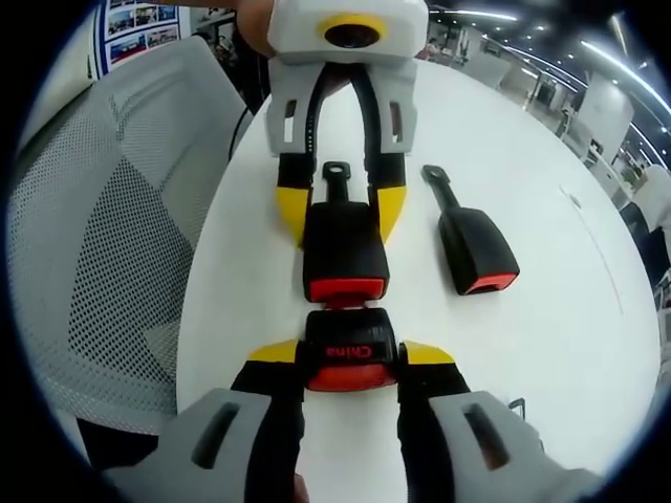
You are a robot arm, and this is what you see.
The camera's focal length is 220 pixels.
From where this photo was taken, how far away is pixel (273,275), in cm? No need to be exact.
16 cm
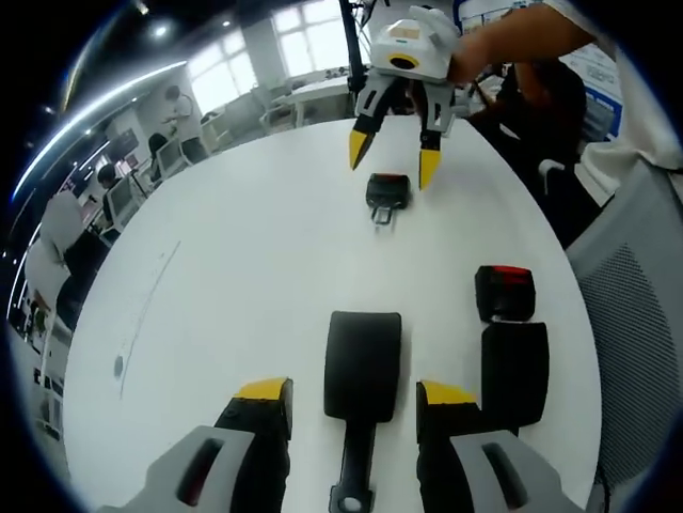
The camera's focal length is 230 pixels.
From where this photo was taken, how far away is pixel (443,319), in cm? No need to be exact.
17 cm
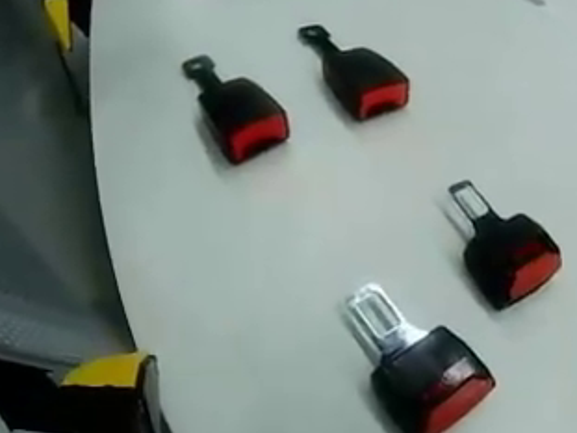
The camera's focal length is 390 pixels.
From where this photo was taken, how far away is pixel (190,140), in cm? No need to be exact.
31 cm
